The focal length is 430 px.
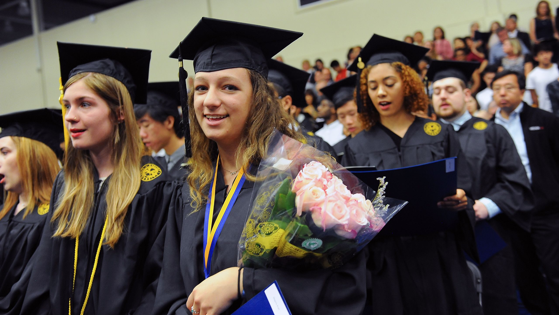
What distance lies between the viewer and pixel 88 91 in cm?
228

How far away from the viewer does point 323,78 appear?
33.0 ft

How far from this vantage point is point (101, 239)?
2125 millimetres

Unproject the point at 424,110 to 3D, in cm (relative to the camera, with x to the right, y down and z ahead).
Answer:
(102, -34, 301)

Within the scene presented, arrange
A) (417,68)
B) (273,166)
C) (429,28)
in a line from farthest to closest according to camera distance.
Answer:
(429,28)
(417,68)
(273,166)

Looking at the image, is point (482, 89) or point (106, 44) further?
point (106, 44)

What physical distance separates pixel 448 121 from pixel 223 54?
296 centimetres

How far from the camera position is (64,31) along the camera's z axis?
13.9 metres

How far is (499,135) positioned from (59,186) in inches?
131

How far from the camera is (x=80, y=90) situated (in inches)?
89.4

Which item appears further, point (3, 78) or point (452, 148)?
point (3, 78)

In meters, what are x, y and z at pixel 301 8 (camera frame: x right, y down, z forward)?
(0.58, -3.96, 11.26)

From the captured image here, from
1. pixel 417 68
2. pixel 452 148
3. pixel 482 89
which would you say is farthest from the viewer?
pixel 482 89

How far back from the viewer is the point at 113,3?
1373cm

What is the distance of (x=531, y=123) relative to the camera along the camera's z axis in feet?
14.6

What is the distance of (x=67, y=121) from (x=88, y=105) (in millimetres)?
135

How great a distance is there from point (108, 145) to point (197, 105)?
853 millimetres

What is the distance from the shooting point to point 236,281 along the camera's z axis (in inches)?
58.1

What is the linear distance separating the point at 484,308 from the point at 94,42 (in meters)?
13.4

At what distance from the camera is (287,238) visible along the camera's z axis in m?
1.33

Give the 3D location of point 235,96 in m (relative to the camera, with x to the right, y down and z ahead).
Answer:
(-0.18, -0.25, 1.77)

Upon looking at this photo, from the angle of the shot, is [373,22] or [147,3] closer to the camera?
[373,22]

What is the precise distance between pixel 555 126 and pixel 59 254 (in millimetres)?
4552
